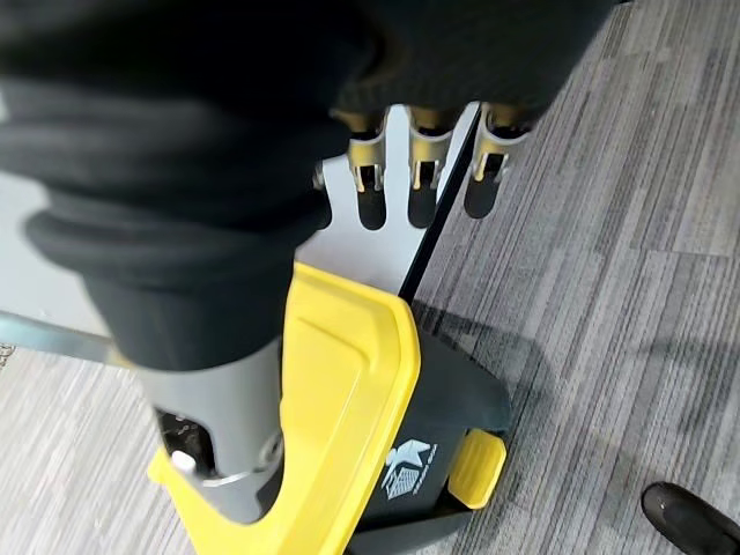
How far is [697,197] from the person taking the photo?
0.581 m

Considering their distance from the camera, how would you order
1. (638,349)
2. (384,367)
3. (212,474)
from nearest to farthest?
1. (212,474)
2. (384,367)
3. (638,349)

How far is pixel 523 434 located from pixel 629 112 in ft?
2.086

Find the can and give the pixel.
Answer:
[359, 428]

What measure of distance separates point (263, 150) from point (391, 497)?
1.377 feet

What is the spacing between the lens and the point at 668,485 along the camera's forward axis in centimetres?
48.4

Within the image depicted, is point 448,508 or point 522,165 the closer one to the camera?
point 448,508

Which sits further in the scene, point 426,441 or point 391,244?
point 391,244

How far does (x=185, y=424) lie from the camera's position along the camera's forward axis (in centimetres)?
7.0

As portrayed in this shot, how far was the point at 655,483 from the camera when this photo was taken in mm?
493

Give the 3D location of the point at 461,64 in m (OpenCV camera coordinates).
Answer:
(0.019, -0.041, 0.064)

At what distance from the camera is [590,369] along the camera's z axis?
0.585m

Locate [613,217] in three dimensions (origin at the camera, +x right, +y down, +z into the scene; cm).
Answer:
(45.6, -13.6, 64.3)

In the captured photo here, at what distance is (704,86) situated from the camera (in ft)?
2.061

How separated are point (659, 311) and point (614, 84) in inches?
18.98

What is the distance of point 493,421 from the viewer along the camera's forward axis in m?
0.574

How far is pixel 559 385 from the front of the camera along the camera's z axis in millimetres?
601

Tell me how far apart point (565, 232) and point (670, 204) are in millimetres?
155
